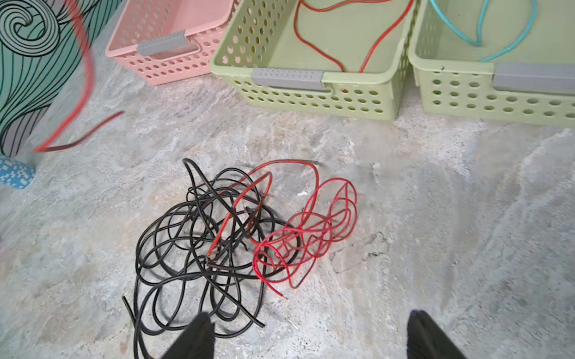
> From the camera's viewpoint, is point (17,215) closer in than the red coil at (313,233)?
No
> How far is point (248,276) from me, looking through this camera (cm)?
Somewhere near 31.9 centimeters.
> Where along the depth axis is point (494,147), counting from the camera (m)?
Looks like 0.272 meters.
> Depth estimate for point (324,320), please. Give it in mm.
Around 280 millimeters.
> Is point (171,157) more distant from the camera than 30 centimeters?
Yes
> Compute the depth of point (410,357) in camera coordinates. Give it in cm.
About 9.3 centimeters.
